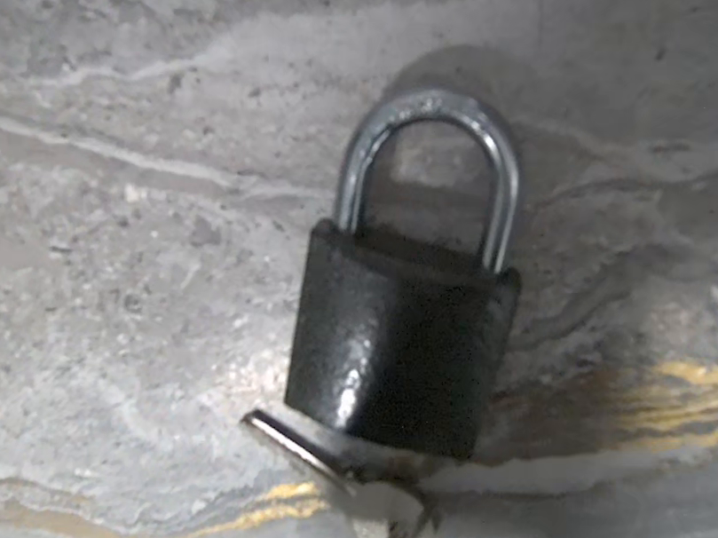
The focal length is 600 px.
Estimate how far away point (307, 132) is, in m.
0.093
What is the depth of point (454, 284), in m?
0.084
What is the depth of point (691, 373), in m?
0.093
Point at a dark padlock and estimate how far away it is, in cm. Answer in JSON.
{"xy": [403, 321], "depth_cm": 8.5}
